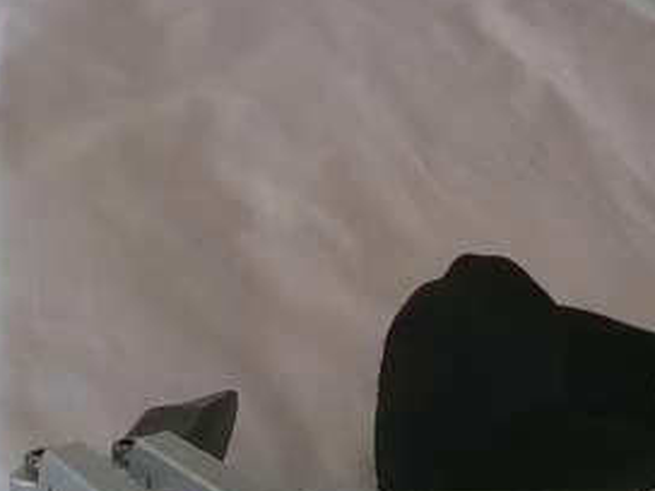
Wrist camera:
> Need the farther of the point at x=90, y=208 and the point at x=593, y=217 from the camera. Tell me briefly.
The point at x=593, y=217 is deeper.
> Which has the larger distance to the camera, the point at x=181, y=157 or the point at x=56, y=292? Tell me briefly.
It's the point at x=181, y=157.
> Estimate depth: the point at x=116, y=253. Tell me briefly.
Estimated at 34.9 cm.
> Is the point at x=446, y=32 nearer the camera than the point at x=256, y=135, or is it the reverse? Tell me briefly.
Should be the point at x=256, y=135.
